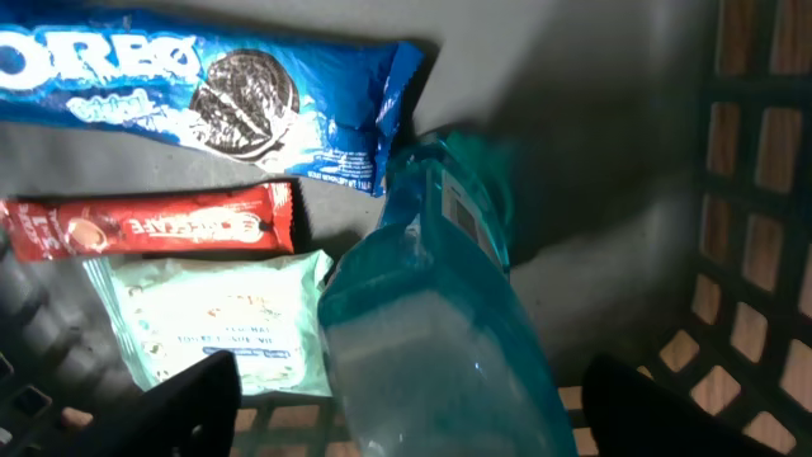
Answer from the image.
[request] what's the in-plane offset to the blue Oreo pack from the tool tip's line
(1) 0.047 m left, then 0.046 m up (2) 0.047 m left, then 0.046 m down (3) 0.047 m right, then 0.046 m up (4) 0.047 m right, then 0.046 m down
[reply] 1
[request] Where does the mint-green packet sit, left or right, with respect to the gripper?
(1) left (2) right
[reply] 1
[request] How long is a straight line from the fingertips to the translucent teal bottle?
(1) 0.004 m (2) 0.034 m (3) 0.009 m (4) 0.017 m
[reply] 2
